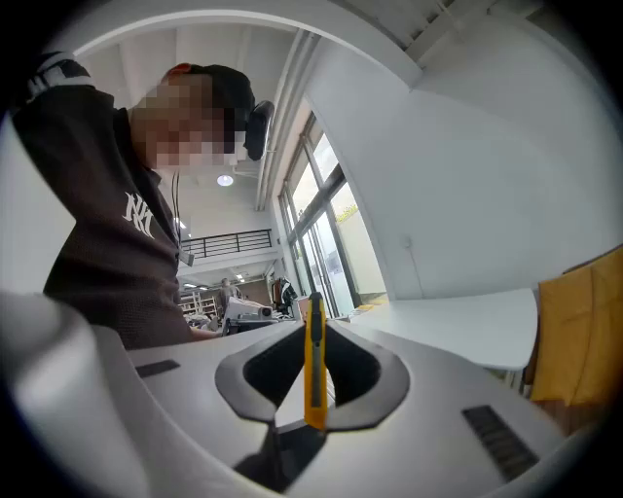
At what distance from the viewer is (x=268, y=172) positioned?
15.081 feet

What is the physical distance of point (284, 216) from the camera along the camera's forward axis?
5337mm

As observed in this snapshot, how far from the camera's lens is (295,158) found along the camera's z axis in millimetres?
3983

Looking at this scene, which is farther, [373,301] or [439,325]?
[373,301]

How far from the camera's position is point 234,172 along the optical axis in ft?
15.113

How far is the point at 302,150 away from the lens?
363.6 cm

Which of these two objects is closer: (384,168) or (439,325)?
(439,325)

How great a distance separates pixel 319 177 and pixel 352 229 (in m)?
1.391

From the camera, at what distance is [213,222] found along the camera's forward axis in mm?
5523

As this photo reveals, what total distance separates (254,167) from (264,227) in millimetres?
2519

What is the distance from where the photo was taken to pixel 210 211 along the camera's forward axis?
218.69 inches

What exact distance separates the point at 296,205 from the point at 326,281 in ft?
8.396

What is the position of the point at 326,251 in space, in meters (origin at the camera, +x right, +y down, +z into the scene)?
(0.274, 0.020, 3.087)

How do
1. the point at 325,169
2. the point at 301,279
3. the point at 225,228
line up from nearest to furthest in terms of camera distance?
1. the point at 325,169
2. the point at 301,279
3. the point at 225,228

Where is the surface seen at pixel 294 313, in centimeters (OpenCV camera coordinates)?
(-54.6, 180.8, 400.7)

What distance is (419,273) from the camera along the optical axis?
3.699 feet

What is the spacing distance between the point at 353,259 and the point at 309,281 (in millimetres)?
1864

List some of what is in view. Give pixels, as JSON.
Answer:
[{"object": "yellow utility knife", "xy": [314, 366]}]
